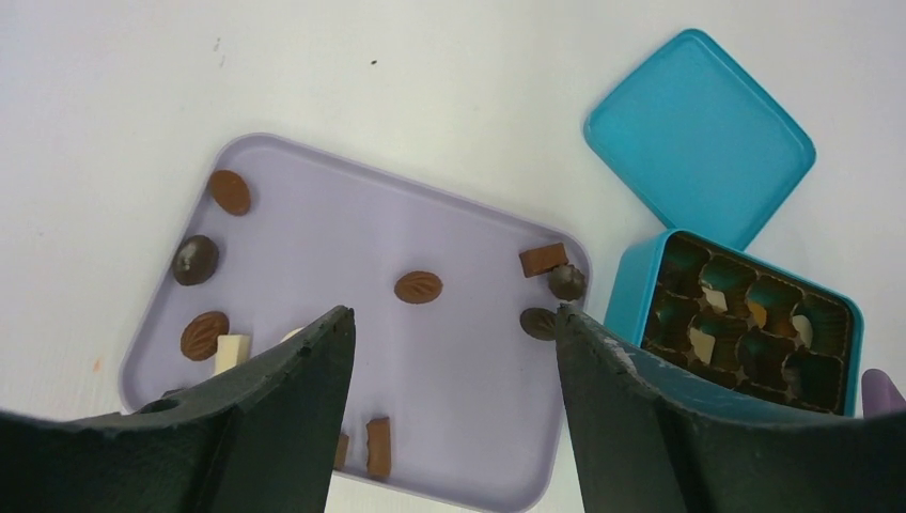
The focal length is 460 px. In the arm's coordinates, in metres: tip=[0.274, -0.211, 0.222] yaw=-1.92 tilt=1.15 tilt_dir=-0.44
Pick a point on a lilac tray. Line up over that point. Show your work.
Lilac tray: pixel (344, 227)
Where the gripper would land: (402, 351)
Gap right in the image ≈ -0.048 m
Gap up in the image ≈ 0.095 m
Image right, in the arm's axes = (cos(yaw), sin(yaw)) = (cos(-1.92), sin(-1.92)) = (-0.342, -0.940)
Image up, in the arm's axes = (-sin(yaw), cos(yaw)) = (0.940, -0.342)
Move = gap right · image right + gap up · image up = -0.048 · (-0.342, -0.940) + 0.095 · (0.940, -0.342) = (0.106, 0.013) m
Target = tip + move = (0.274, -0.211) + (0.106, 0.013) = (0.380, -0.198) m
Length of the move = √(0.106² + 0.013²) = 0.107 m
Already lined up (within 0.02 m)? 0.107 ≥ 0.02, so no
